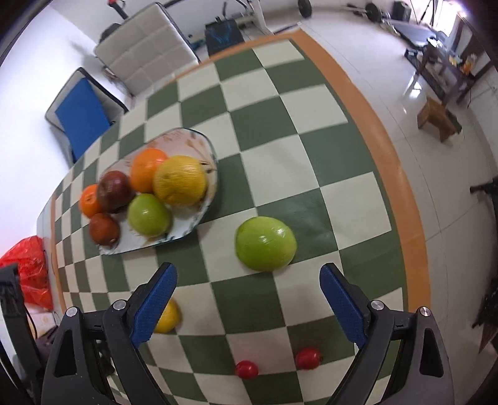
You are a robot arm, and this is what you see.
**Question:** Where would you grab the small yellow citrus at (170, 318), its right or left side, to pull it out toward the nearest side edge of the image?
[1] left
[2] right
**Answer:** 1

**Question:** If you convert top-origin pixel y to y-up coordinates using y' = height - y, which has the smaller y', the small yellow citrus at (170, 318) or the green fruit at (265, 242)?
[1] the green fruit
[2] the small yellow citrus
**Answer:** 2

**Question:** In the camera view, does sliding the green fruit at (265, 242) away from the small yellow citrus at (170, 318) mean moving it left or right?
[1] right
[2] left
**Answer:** 1

